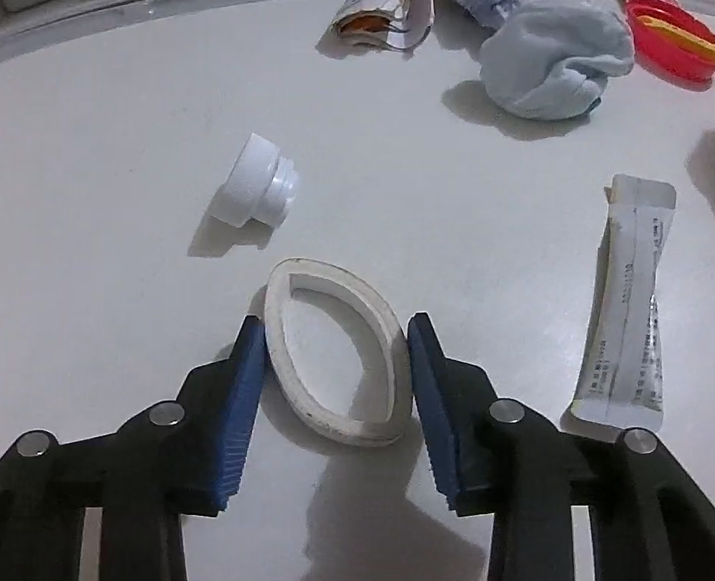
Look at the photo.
<question>Determine whether the long white sachet is positioned at a distance of less than 200 millimetres from the camera. Format: JSON</question>
<answer>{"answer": true}</answer>
<question>the depth at the white table near <71, 179>? Answer in mm. Format: JSON</question>
<answer>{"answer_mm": 162}</answer>
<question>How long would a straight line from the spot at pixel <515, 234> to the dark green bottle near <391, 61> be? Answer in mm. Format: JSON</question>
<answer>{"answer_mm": null}</answer>
<question>I'd like the distance from the camera to the spot at pixel <294, 218>. Answer in mm. Format: JSON</question>
<answer>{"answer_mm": 155}</answer>
<question>Give the pixel coordinates of the white cap. Format: JSON</question>
<answer>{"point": [256, 180]}</answer>
<question>distance camera the red lid
Answer in mm. Format: JSON</question>
<answer>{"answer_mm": 215}</answer>
